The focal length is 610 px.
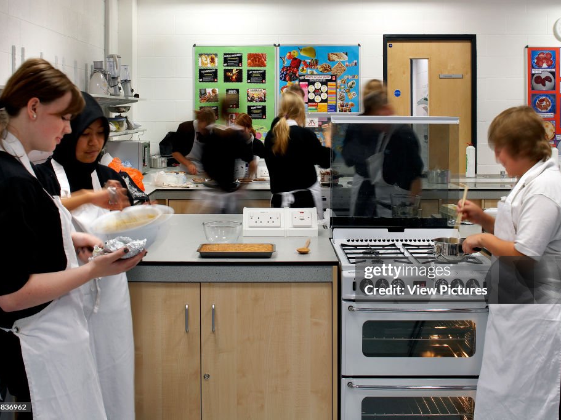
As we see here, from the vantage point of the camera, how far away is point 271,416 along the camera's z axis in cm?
253

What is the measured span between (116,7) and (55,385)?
5109 mm

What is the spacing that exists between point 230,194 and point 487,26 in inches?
137

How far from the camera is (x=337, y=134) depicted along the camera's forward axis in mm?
2936

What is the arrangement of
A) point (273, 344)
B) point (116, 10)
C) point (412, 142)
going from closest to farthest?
point (273, 344), point (412, 142), point (116, 10)

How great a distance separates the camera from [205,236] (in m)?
2.99

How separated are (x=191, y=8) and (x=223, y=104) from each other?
1.16 m

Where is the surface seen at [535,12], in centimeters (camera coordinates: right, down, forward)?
(257, -200, 611)

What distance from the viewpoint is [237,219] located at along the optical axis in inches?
137

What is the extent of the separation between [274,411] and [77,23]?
3.97m

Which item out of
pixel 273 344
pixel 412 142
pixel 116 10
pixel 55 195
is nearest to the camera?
pixel 55 195

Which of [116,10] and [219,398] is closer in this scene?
[219,398]

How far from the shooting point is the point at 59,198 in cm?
192

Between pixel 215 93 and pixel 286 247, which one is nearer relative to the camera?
pixel 286 247

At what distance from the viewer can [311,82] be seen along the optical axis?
624 centimetres

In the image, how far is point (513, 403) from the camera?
7.06 feet

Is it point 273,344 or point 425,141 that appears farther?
point 425,141

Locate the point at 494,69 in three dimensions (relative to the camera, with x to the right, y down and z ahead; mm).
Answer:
(2182, -1436, 6169)

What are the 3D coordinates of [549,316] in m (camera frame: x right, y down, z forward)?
(0.93, 0.37, 2.10)

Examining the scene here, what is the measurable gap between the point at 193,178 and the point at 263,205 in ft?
2.69

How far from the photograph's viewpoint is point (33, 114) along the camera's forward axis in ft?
5.30

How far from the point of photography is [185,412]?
2.55m

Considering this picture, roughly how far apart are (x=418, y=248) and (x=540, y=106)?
418 centimetres
